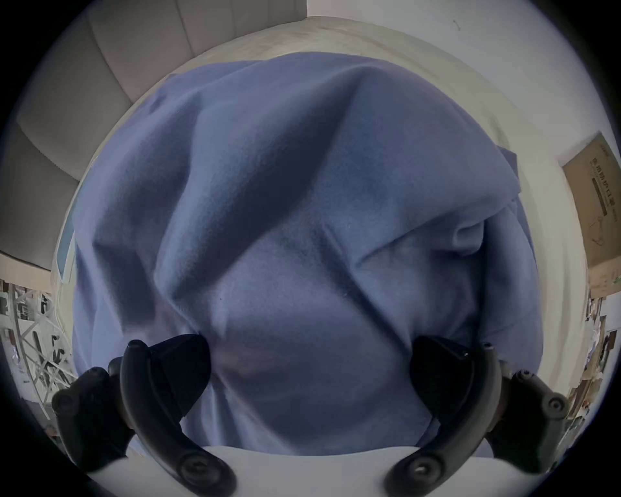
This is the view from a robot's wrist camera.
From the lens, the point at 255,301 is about 3.4 inches away.
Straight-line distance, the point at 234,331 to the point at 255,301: 0.8 inches.
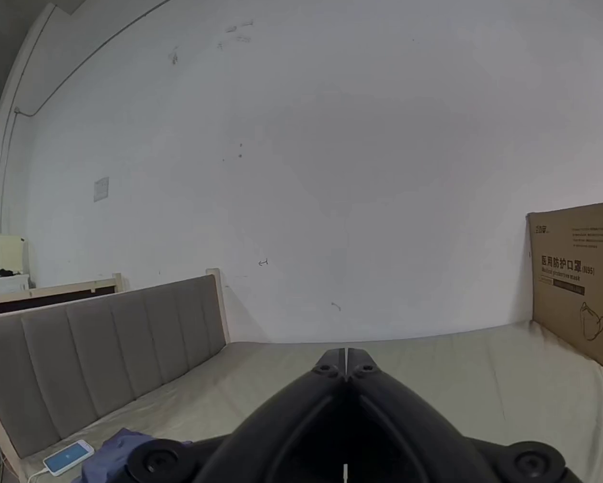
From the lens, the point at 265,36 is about 51.7 inches away.
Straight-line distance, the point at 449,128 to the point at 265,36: 46.5 inches.
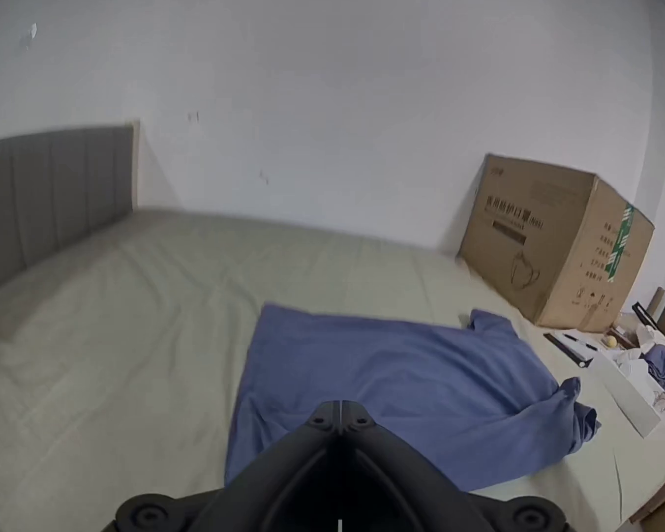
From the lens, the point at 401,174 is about 43.7 inches away.
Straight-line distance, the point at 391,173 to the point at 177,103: 37.1 inches.
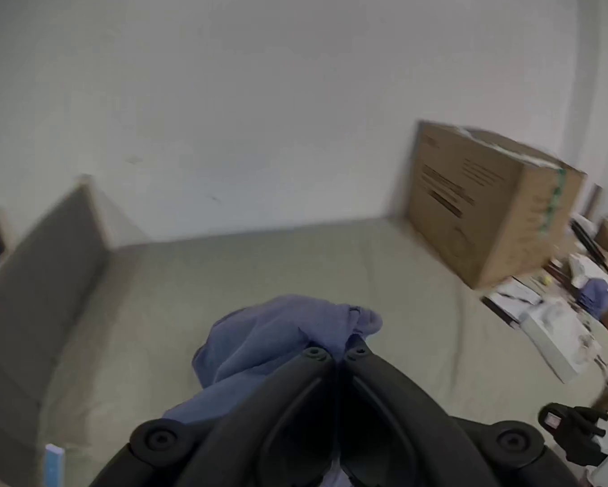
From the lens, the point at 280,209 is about 45.1 inches away.
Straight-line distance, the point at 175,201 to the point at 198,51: 24.5 inches.
